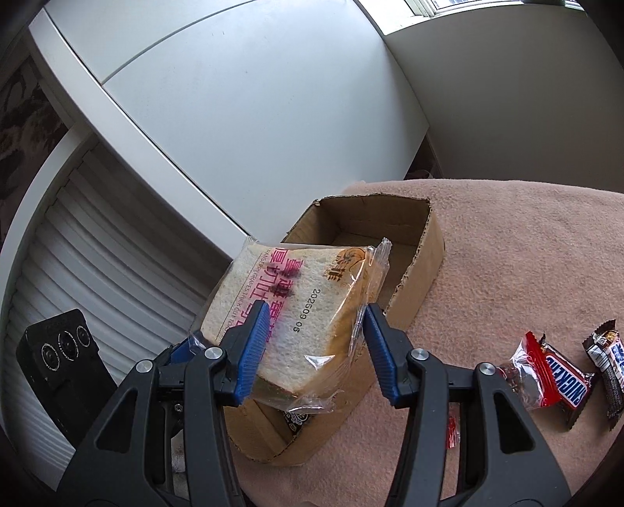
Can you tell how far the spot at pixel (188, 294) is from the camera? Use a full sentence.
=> The camera sees the spot at pixel (188, 294) at a depth of 39.8 cm.
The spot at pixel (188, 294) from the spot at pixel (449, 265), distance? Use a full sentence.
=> The actual distance between the spot at pixel (188, 294) and the spot at pixel (449, 265) is close to 41.7 cm.
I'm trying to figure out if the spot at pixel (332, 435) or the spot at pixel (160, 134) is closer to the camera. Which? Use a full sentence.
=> Between the spot at pixel (332, 435) and the spot at pixel (160, 134), the lens is nearest to the spot at pixel (332, 435).
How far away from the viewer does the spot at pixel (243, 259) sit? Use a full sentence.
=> The range from the camera to the spot at pixel (243, 259) is 16.4 cm.
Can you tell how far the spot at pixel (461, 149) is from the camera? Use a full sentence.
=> Along the camera's viewing axis, the spot at pixel (461, 149) is 61.2 cm out.
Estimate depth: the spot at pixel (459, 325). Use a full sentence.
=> The spot at pixel (459, 325) is at a depth of 16.3 cm.
